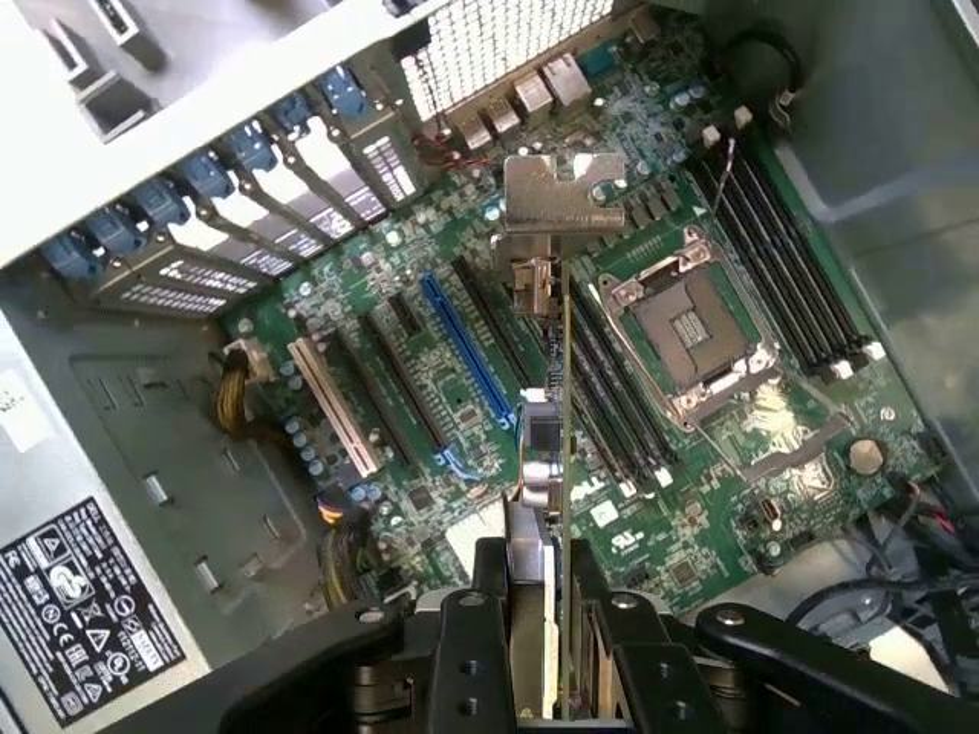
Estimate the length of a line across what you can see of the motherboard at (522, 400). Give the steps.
Actual span ≈ 30.4 cm
Edge pixels: (353, 499), (817, 229)
Span in the image = √((817 - 353)² + (499 - 229)²) = 537 px
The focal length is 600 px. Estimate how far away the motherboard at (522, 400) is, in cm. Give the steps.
Distance from the camera = focal length · actual span / span in the image = 600 · 30.4 / 537 = 34.0 cm
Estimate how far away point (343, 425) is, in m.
0.336
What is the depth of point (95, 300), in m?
0.245
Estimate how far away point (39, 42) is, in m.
0.360
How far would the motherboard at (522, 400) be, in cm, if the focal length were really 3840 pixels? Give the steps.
Distance from the camera = focal length · actual span / span in the image = 3840 · 30.4 / 537 = 217.4 cm
